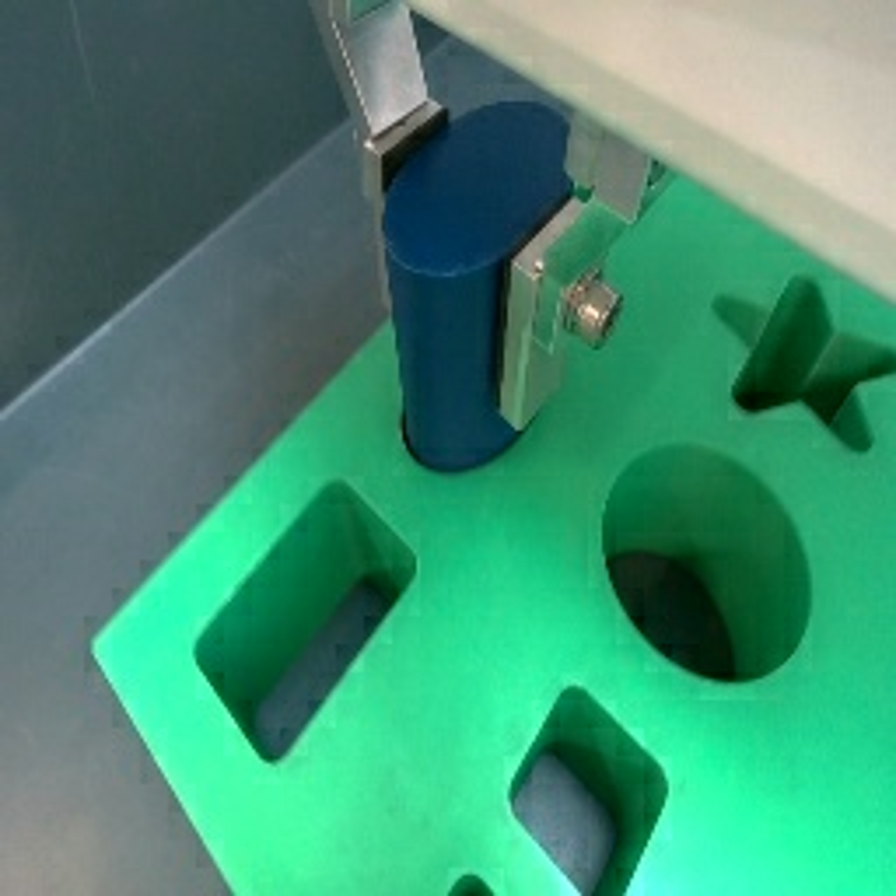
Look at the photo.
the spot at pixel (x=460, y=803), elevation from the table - 4.9 cm
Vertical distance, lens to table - 18.1 cm
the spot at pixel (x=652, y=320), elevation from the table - 4.9 cm
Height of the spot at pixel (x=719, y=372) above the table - 4.8 cm
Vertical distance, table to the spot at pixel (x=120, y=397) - 0.0 cm
